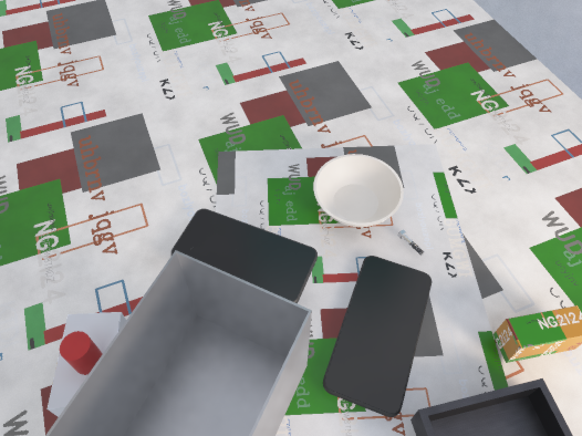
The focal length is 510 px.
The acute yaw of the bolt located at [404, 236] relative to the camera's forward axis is 38 degrees.
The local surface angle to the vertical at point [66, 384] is 90 degrees.
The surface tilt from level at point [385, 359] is 0 degrees.
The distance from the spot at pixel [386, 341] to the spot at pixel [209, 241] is 211 mm.
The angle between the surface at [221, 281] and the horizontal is 90 degrees.
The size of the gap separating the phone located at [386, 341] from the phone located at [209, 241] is 47 mm.
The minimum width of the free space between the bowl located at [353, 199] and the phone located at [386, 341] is 31 mm.
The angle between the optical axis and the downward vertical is 34 degrees.
